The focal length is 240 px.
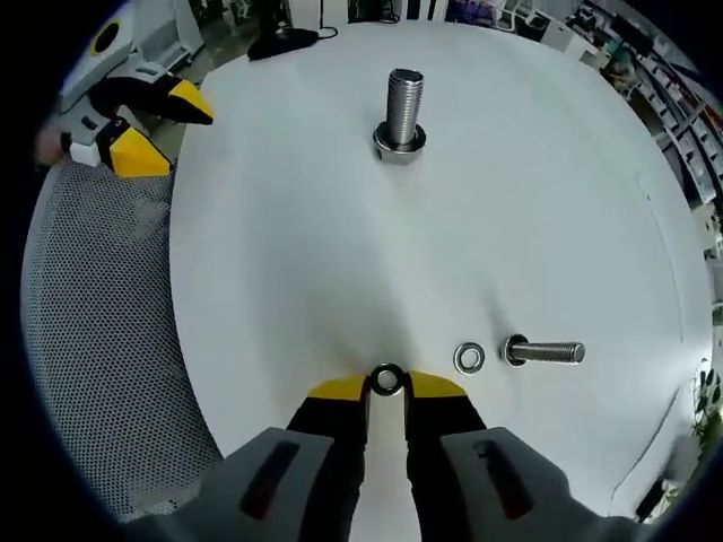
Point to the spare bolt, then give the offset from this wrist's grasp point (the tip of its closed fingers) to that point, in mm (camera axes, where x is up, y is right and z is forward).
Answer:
(545, 351), offset (16, 69, -39)

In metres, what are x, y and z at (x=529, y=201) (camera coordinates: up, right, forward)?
(0.054, 0.120, 0.154)

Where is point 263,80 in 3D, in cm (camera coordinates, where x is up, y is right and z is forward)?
(23.3, -13.9, 20.0)

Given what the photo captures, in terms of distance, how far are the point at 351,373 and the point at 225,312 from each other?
0.090 meters

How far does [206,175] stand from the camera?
161 mm

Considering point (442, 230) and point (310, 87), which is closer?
point (442, 230)

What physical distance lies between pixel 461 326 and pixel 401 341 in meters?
0.036

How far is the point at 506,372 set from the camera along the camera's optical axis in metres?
0.124

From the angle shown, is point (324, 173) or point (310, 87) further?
point (310, 87)

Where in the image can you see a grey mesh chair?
(103,339)

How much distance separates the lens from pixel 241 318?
131mm

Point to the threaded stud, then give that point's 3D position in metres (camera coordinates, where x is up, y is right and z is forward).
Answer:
(403, 111), at (0.094, 0.016, 0.119)

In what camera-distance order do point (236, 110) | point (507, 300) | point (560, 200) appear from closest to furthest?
1. point (507, 300)
2. point (560, 200)
3. point (236, 110)

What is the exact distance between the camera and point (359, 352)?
0.419 feet

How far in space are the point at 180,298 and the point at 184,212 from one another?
0.246ft

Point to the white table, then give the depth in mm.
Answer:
[284,226], 147 mm

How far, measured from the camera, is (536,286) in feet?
0.452

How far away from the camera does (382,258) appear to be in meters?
0.142

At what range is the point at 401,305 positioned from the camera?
13.5 cm

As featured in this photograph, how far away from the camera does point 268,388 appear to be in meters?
0.121

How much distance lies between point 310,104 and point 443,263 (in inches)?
7.42
